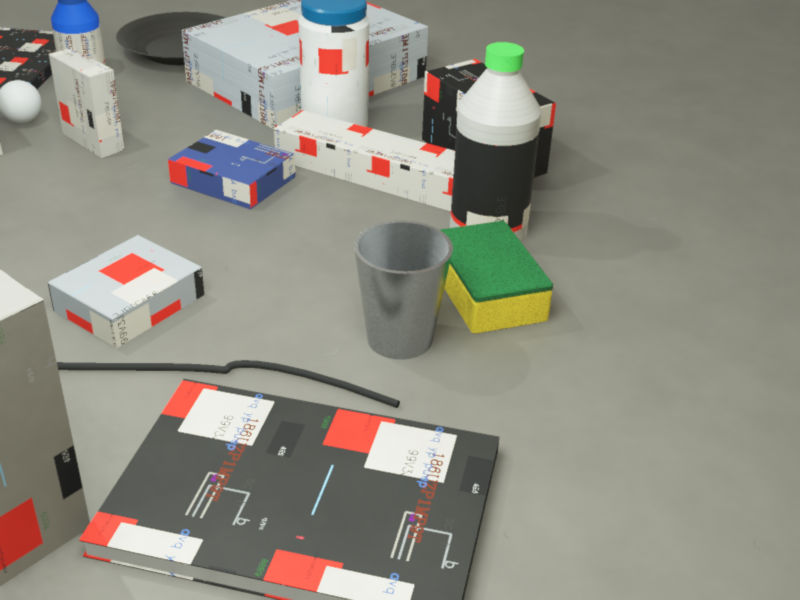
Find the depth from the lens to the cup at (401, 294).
71.8 centimeters

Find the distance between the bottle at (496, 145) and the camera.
83.2 centimeters

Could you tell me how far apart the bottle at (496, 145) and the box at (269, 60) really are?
33.7 centimeters

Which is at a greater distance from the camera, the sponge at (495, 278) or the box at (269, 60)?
the box

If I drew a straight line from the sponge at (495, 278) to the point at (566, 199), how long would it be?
21.1 centimeters

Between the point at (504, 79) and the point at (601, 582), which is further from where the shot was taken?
the point at (504, 79)

